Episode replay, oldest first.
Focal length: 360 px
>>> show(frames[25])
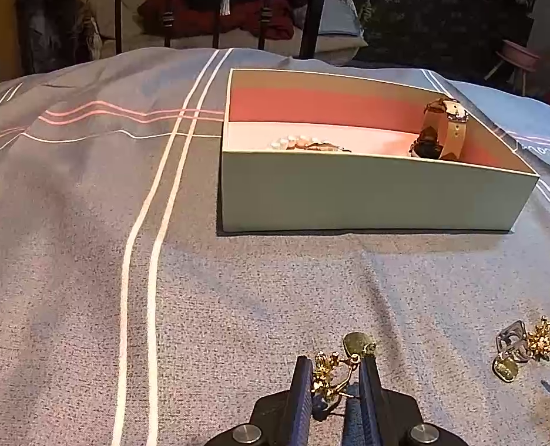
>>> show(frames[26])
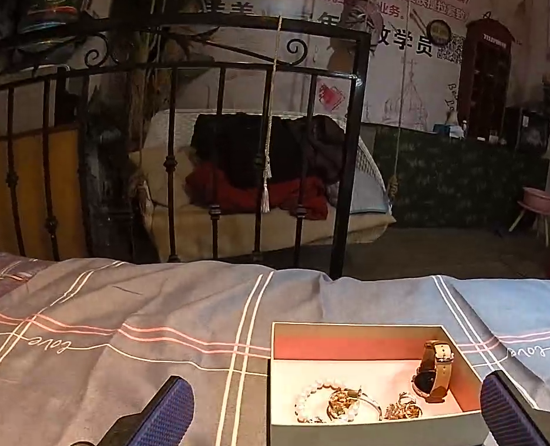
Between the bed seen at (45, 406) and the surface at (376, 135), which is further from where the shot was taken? That's the surface at (376, 135).
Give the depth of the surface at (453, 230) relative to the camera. Looks like 2.582 m.
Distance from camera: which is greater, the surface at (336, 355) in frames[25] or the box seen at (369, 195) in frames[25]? The box seen at (369, 195) in frames[25], by depth.
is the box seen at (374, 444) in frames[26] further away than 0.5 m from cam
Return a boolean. false
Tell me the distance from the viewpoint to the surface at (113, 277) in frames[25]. Approximately 0.154 m.
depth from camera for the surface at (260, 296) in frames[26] 0.499 m or so.
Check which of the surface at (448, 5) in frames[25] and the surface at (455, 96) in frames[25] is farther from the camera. The surface at (448, 5) in frames[25] lies farther out.
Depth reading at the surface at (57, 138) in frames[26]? Depth: 0.771 m.
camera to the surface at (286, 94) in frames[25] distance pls Estimated at 0.293 m.
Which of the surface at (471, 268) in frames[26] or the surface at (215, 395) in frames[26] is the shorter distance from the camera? The surface at (215, 395) in frames[26], by the look of it.
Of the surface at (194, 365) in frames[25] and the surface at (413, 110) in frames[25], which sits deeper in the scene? The surface at (413, 110) in frames[25] is deeper.
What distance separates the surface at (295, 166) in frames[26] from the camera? 1.624 m from the camera.
